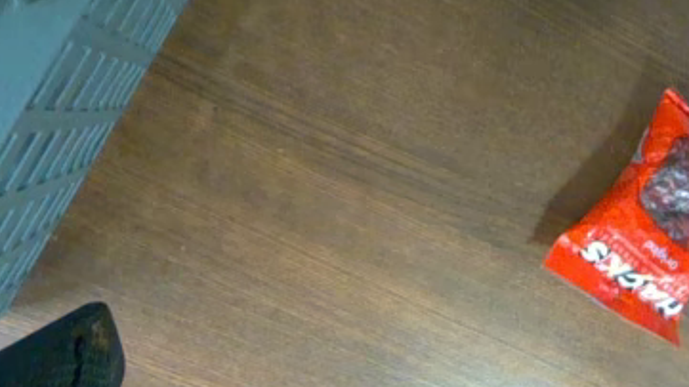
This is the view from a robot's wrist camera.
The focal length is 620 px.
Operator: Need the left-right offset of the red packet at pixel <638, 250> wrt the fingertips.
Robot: Right by 0.151 m
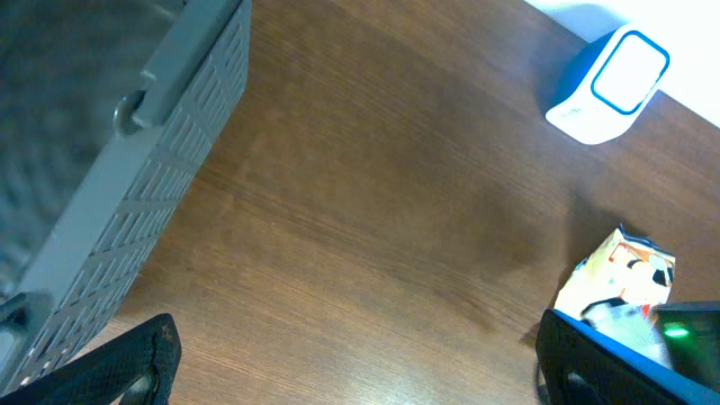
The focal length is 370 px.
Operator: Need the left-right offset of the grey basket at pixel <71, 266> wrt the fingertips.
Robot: Left by 0.117 m
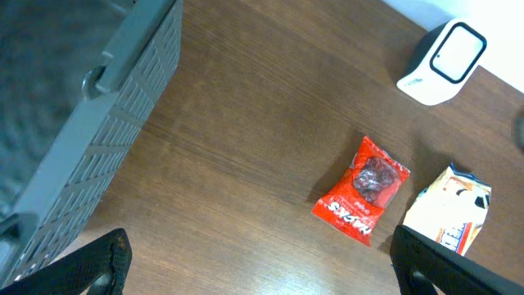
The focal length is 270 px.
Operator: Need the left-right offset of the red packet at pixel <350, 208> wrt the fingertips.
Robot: Right by 0.146 m
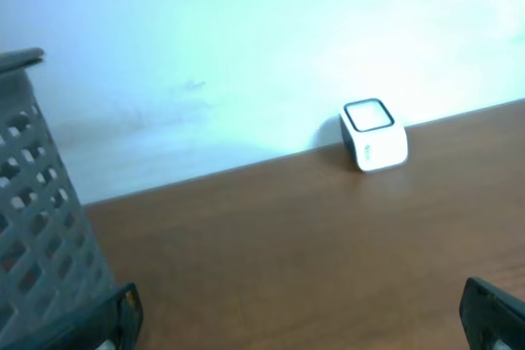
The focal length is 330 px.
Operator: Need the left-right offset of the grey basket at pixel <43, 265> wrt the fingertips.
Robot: Left by 0.196 m
